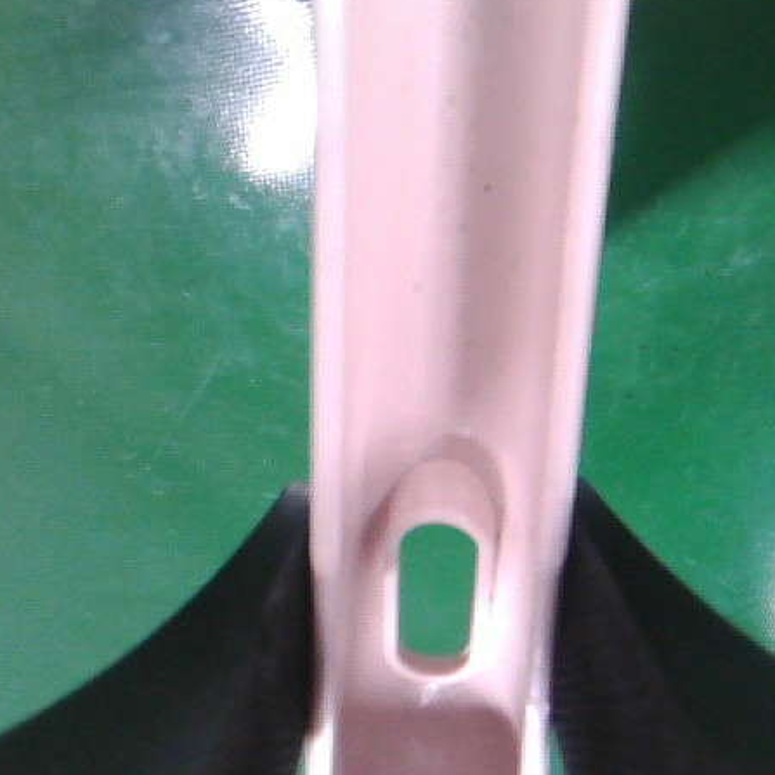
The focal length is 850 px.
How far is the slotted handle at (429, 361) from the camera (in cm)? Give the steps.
Physical size ≈ 3.3 cm
Edges: (314, 361), (586, 362)
Apparent size = sqrt((586 - 314)^2 + (362 - 361)^2) = 272 px
Distance from the camera = focal length * physical size / apparent size = 850 * 3.3 / 272 = 10.3 cm
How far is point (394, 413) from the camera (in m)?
0.111
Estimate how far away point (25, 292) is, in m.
0.203
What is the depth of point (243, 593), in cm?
8.6
